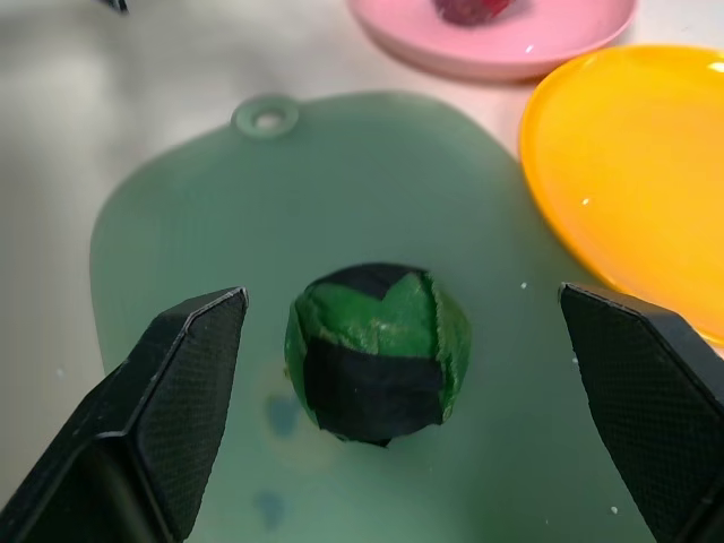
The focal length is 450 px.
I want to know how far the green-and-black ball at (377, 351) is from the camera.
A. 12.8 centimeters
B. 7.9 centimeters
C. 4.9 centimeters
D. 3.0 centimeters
A

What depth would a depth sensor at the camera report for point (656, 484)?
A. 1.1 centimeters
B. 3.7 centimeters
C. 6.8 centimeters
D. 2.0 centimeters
C

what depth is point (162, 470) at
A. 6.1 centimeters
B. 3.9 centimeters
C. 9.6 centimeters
A

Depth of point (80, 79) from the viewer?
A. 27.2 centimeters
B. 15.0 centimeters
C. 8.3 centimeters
A

